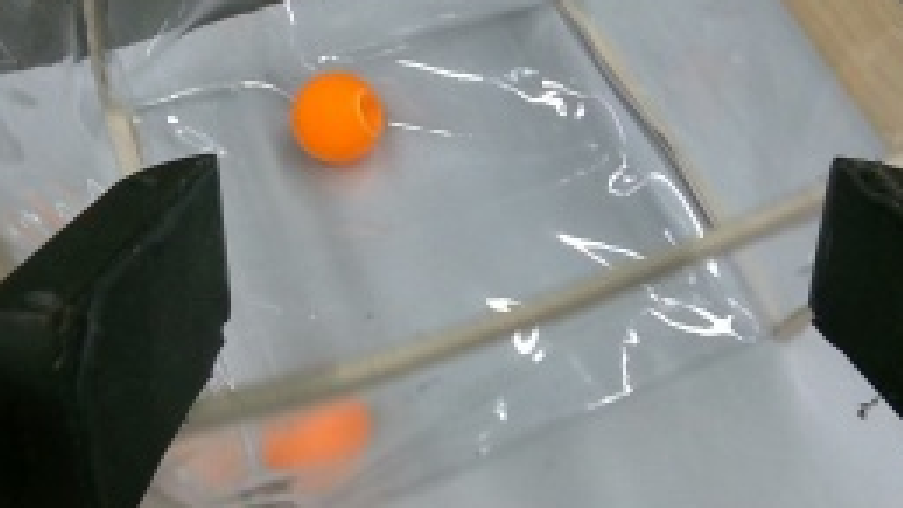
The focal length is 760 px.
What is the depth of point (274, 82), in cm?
36.7
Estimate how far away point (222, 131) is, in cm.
35.5
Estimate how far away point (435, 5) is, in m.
0.398
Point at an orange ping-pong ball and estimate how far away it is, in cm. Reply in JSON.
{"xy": [337, 117], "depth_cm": 34.1}
